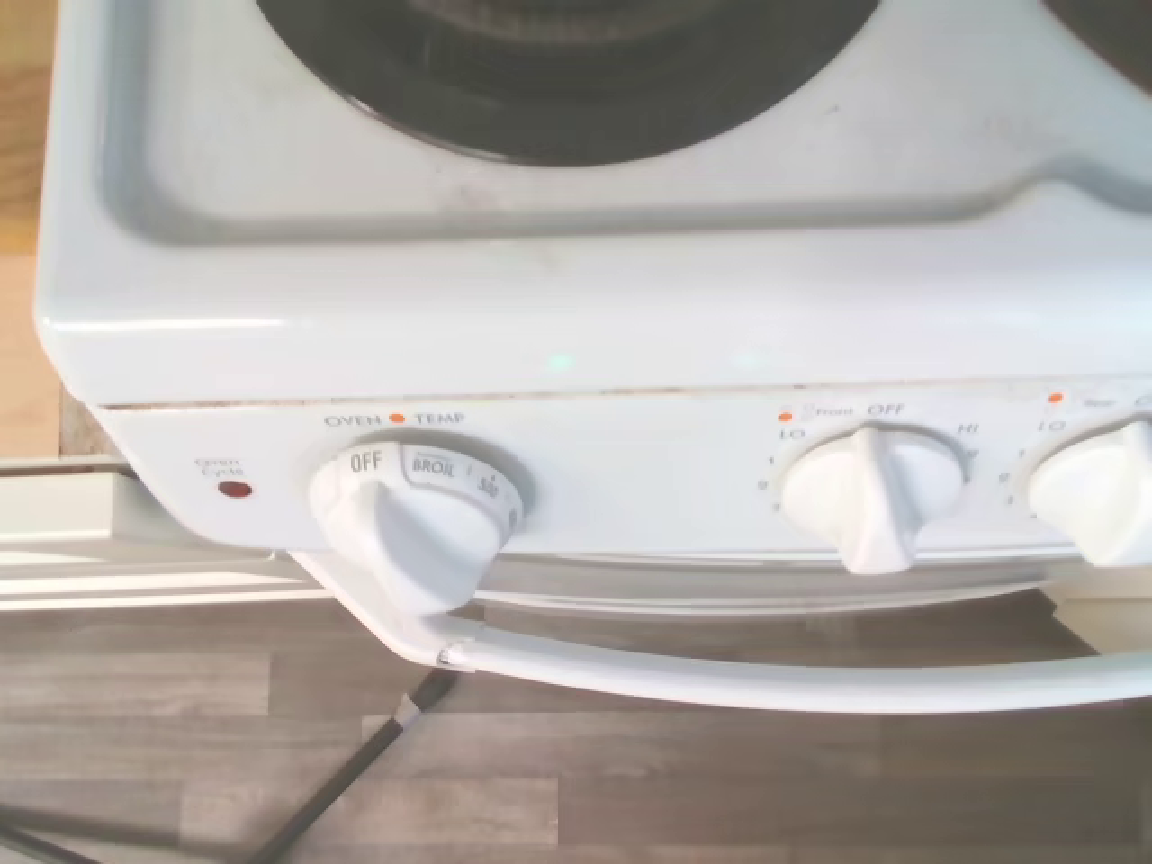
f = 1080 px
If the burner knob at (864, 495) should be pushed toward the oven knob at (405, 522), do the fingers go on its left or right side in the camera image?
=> right
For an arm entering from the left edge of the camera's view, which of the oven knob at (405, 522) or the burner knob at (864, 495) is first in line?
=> the oven knob
